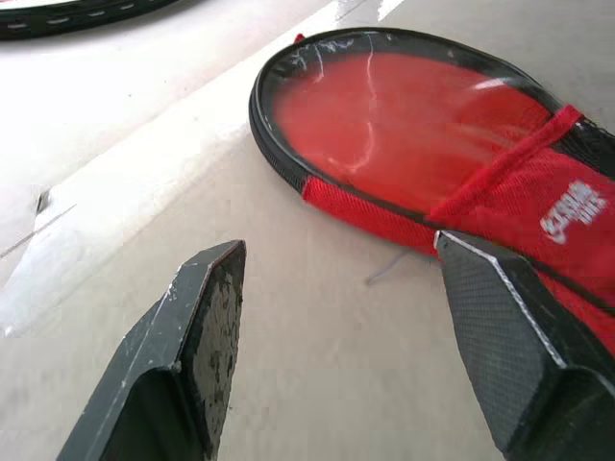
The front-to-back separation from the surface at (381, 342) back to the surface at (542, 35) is 0.17 m.
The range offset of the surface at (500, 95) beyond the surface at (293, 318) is 0.09 m.
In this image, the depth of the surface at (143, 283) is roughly 0.14 m.
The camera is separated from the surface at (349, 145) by 0.19 m.
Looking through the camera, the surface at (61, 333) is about 0.13 m away.
